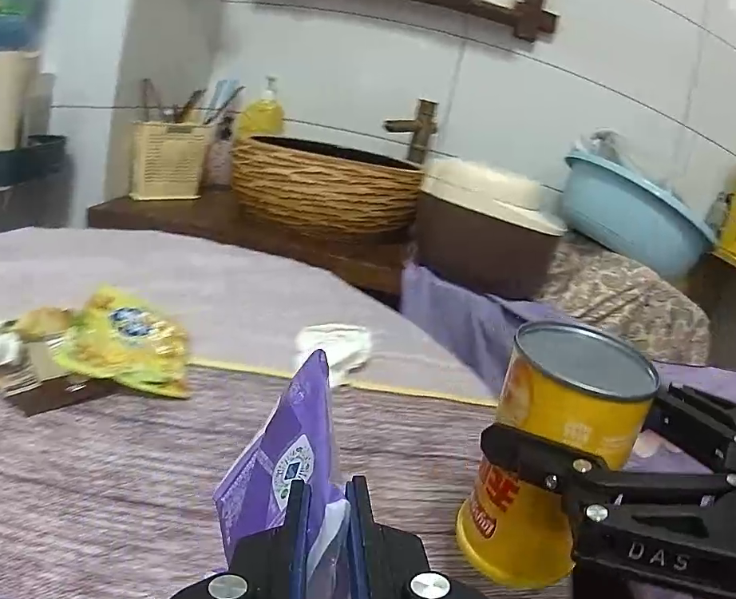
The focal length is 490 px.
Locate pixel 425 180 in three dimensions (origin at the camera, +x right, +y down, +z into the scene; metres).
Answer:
(0.092, -0.187, 0.754)

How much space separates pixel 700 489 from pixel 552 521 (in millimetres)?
76

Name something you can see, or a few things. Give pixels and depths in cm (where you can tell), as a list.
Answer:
- yellow snack packet [128, 344]: 35.4 cm
- purple plastic bag [284, 440]
- blue basin [631, 216]: 77.7 cm
- yellow can [559, 392]: 17.2 cm
- pale lid [484, 185]: 69.6 cm
- woven basket [328, 184]: 76.6 cm

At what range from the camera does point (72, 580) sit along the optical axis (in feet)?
0.58

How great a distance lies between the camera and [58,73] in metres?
0.75

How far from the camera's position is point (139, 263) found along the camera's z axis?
0.55 meters

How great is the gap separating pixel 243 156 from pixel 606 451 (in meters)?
0.77

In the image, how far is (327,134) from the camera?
115.2 centimetres

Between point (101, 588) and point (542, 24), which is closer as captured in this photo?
point (101, 588)

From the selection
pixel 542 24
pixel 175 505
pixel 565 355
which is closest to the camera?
pixel 565 355

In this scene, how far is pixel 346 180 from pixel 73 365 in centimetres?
54.8

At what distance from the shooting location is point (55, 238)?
0.57 m

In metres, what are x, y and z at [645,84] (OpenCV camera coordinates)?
(0.701, -0.564, 1.012)

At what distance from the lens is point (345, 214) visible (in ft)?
2.60

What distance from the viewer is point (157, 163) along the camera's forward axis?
0.87m

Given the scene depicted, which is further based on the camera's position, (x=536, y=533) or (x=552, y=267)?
(x=552, y=267)

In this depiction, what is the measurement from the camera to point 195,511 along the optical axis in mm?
247

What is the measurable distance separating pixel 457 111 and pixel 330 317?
0.78 meters
